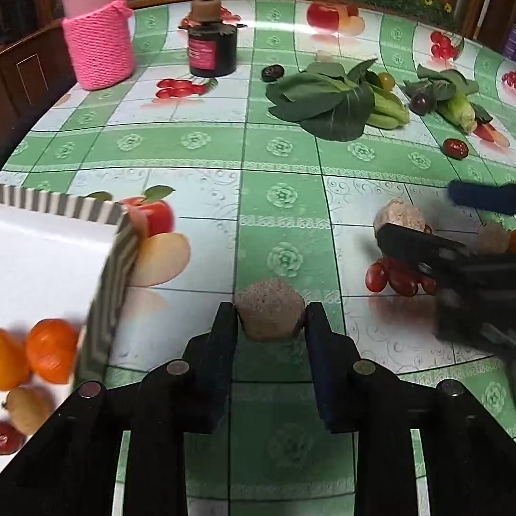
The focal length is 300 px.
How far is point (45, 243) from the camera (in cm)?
15.1
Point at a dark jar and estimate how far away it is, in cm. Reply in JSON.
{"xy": [213, 38], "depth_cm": 26.2}
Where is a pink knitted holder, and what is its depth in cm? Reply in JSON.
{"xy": [97, 40], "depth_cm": 23.0}
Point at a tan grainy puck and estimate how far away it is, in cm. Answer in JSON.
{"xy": [269, 308], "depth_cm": 11.4}
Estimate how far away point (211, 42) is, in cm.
26.4
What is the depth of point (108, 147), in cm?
21.7
